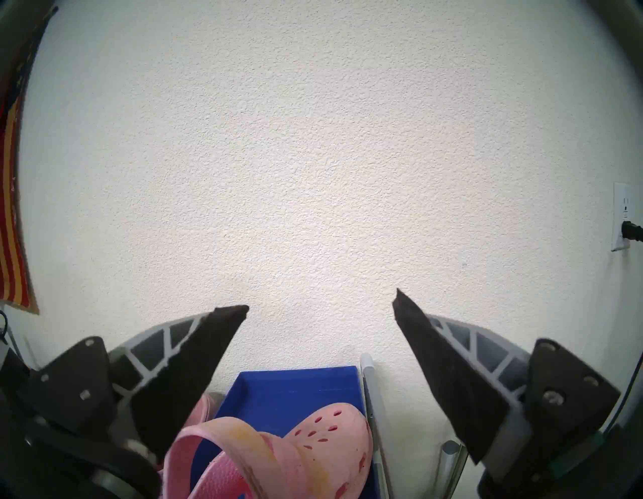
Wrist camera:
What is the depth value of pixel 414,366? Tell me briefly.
Along the camera's viewing axis, pixel 414,366 is 0.330 m out.
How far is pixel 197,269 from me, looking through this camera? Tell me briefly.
The camera's distance to pixel 197,269 comes out to 0.331 m.
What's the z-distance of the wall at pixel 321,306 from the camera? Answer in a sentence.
From the lens, the wall at pixel 321,306 is about 0.326 m away.
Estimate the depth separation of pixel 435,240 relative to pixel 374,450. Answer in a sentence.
Taking pixel 374,450 as the reference, pixel 435,240 is farther away by 0.111 m.
